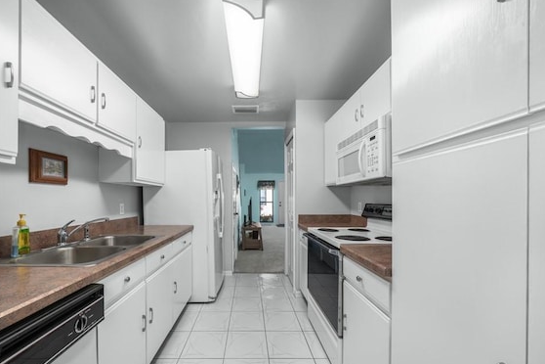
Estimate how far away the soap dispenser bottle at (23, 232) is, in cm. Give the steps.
Edge pixels: (22, 213), (24, 254)
Physical size ≈ 22.3 cm
Size in pixels = sqrt((24 - 22)^2 + (254 - 213)^2) = 41 px
Focal length ≈ 260 px
Depth = focal length * physical size / size in pixels = 260 * 22.3 / 41 = 141.4 cm
